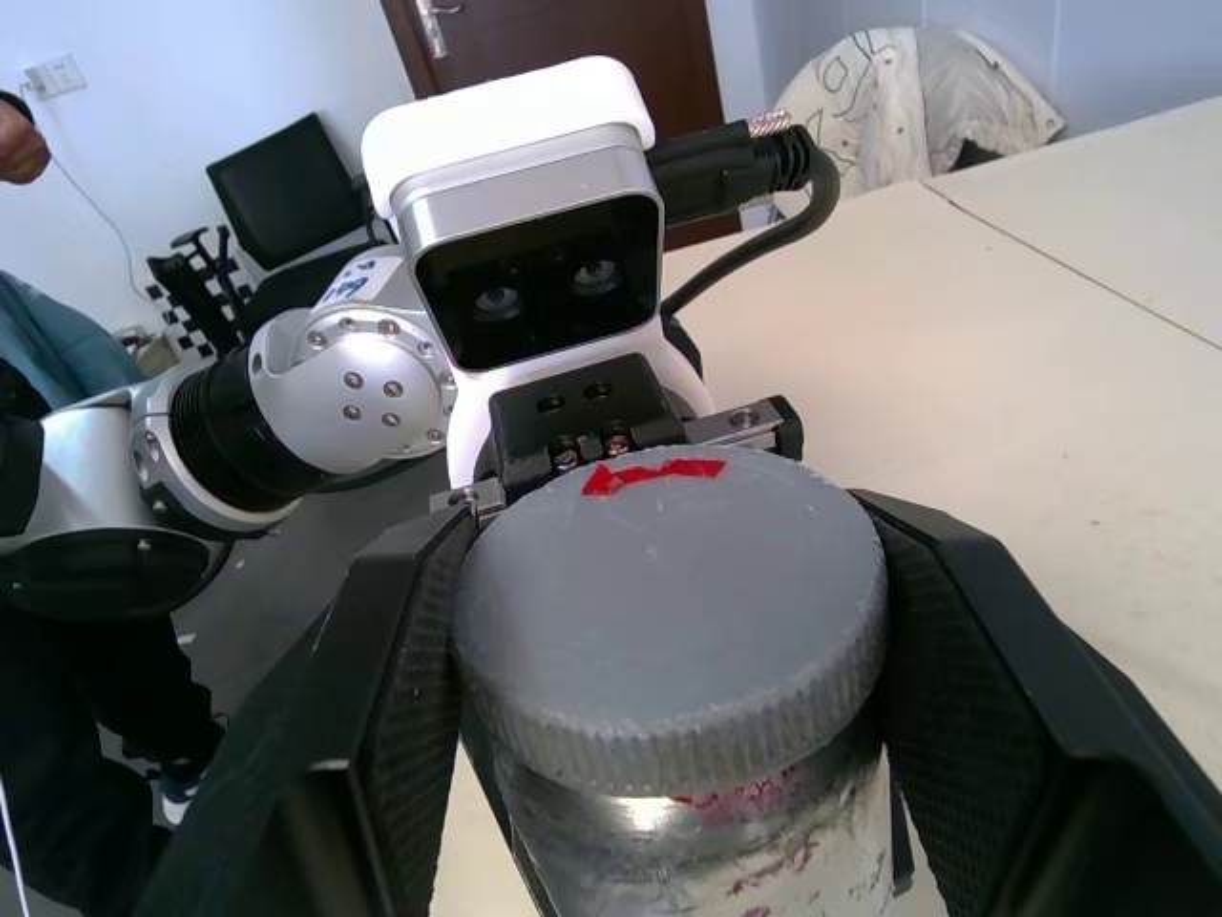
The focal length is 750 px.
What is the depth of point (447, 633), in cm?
8.4
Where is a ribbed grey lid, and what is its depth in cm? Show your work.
Location: (673, 635)
Edges: (457, 621), (884, 621)
Span in the image = 884 − 457 = 427 px
Real span ≈ 4.6 cm
Depth = focal length × real span / span in the image = 750 × 4.6 / 427 = 8.1 cm
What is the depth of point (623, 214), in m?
0.124
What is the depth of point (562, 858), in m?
0.082
